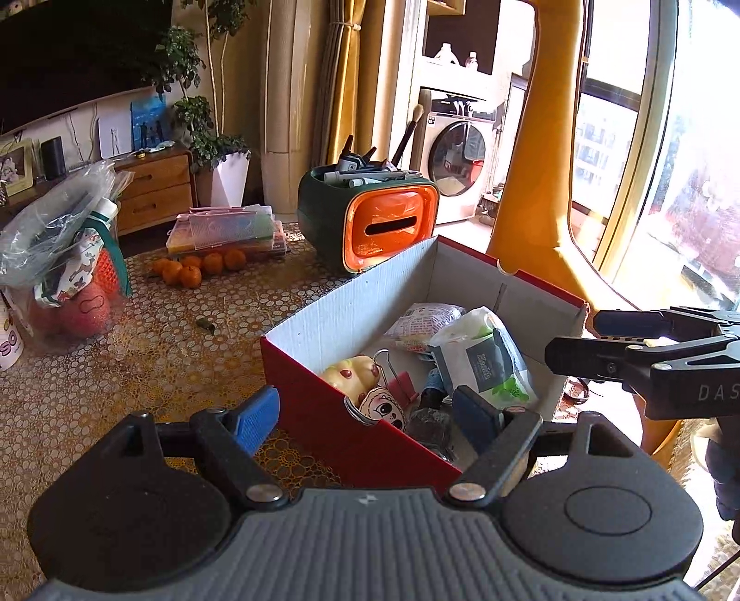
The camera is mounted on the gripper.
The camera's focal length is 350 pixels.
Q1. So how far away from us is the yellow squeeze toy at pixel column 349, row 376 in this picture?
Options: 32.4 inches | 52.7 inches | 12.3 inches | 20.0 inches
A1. 12.3 inches

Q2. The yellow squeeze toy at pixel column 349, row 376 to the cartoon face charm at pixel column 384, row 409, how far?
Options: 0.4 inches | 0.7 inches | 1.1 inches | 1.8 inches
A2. 1.8 inches

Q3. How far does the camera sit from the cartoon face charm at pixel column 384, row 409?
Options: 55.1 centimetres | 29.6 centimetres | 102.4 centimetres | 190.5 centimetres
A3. 29.6 centimetres

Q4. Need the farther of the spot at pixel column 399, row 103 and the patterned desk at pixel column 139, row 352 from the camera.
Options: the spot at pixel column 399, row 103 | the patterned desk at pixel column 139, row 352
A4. the spot at pixel column 399, row 103

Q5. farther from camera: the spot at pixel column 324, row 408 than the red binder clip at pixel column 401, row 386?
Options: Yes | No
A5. No

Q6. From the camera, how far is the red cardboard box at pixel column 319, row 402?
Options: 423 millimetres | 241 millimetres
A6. 241 millimetres

